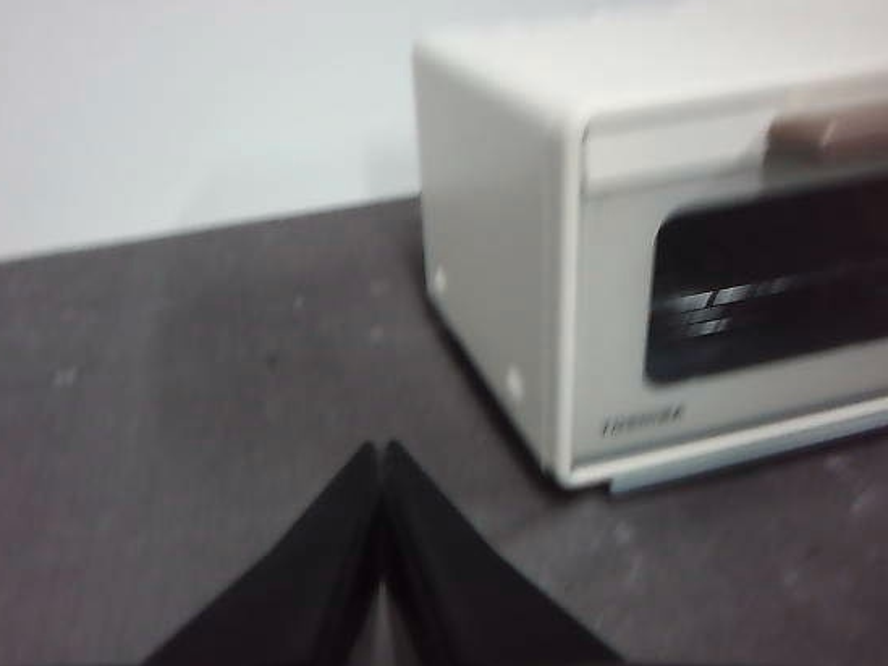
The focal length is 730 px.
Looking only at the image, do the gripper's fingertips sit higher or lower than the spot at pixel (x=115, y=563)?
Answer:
Higher
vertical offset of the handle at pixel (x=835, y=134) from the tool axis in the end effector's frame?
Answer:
Up: 3.1 centimeters
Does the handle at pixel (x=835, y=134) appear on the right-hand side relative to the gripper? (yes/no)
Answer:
Yes
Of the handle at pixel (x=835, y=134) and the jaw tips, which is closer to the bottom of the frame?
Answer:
The jaw tips
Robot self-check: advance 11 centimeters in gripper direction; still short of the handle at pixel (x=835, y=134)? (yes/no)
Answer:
Yes
